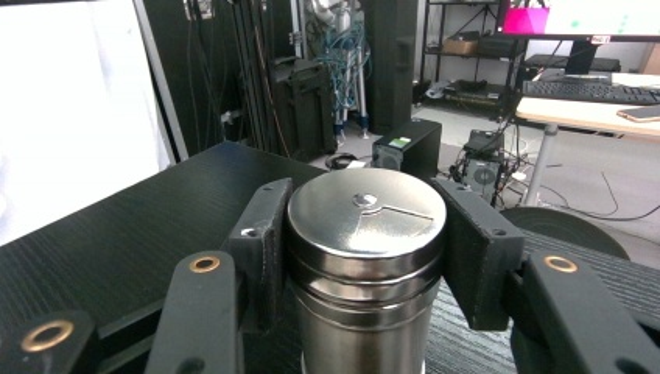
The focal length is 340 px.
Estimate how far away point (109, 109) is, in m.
1.517
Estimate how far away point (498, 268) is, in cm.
7.0
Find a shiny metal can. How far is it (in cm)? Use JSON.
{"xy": [366, 257], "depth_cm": 6.7}
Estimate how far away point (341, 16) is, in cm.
214.9
